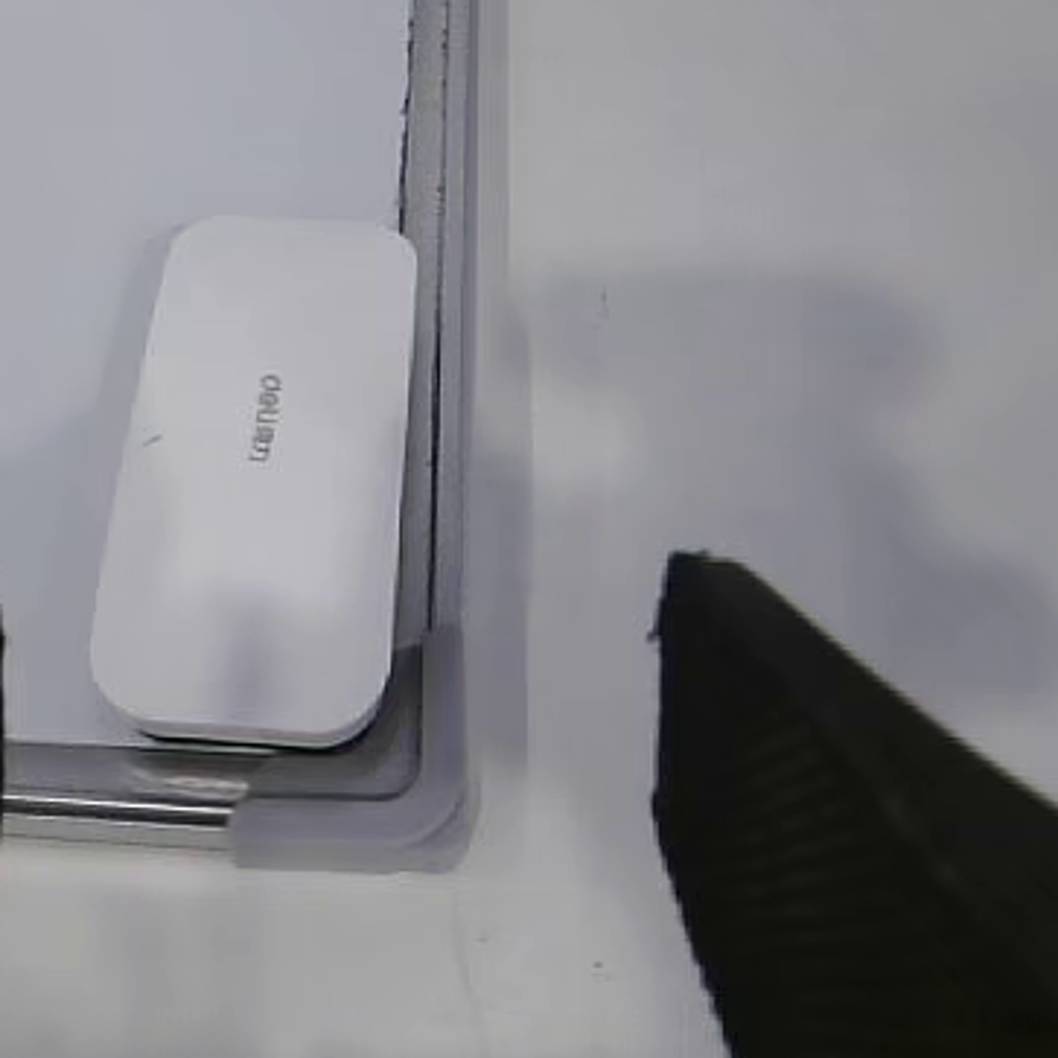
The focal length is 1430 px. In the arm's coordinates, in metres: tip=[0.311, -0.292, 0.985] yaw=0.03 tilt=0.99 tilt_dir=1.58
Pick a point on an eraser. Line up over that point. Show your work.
Eraser: pixel (263, 473)
Going straight down, the gripper lands at: (286, 1009)
Offset right in the image ≈ -0.005 m
Offset up in the image ≈ 0.101 m
Image right, in the arm's axes = (cos(yaw), sin(yaw)) = (cos(0.03), sin(0.03)) = (1.000, 0.030)
Image up, in the arm's axes = (-sin(yaw), cos(yaw)) = (-0.030, 1.000)
Move = offset right × image right + offset up × image up = -0.005 × (1.000, 0.030) + 0.101 × (-0.030, 1.000) = (-0.008, 0.101) m
New position = tip + move = (0.311, -0.292) + (-0.008, 0.101) = (0.303, -0.191) m
Distance to move = √((-0.008)² + 0.101²) = 0.101 m
Lined up before the move (within 0.02 m)? 0.101 ≥ 0.02, so no
